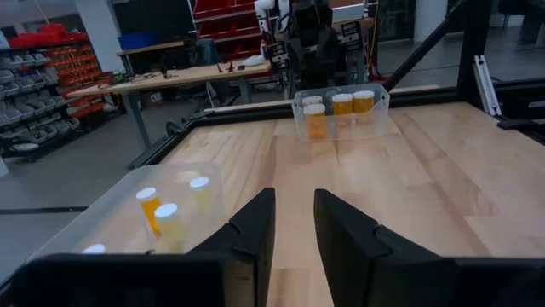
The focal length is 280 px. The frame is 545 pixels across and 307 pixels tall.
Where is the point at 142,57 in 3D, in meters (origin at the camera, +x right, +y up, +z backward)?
(-1.624, 1.210, -3.372)

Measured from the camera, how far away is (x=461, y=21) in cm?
63.4

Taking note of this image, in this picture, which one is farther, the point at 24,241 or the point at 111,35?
the point at 111,35

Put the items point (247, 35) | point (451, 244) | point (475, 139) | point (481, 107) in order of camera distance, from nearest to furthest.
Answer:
point (451, 244)
point (475, 139)
point (481, 107)
point (247, 35)

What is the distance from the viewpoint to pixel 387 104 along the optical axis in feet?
1.779

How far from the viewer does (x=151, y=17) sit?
11.986 ft

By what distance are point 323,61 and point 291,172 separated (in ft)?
0.753

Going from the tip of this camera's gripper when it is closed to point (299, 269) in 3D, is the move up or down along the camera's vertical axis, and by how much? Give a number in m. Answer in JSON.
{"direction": "down", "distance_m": 0.113}

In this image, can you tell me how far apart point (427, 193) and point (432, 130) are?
22.5 cm

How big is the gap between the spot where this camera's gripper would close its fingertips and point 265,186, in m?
0.369

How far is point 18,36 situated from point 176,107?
190.3 cm

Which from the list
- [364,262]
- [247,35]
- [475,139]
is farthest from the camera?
[247,35]

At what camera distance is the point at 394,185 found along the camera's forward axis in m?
0.423

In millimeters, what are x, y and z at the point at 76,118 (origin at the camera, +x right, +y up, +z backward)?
(-2683, 510, -3692)

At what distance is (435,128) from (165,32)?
393.2 cm

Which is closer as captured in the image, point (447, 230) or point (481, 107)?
point (447, 230)

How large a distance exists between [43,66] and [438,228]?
454.6 cm

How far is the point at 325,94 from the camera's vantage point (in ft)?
2.111

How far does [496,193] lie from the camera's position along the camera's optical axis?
370 millimetres

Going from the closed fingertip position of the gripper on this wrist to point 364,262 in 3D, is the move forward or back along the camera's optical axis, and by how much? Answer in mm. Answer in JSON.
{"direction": "back", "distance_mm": 46}

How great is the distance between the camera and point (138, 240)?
1.296ft

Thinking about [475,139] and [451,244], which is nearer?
[451,244]

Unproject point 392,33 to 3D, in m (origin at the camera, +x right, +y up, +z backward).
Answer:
(1.919, 1.977, -4.433)

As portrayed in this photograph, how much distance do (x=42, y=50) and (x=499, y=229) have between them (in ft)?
15.260

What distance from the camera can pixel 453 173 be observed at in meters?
0.425

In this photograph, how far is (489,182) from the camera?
0.393 meters

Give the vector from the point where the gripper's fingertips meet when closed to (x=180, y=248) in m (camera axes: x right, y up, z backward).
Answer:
(-0.133, -0.103, -0.251)
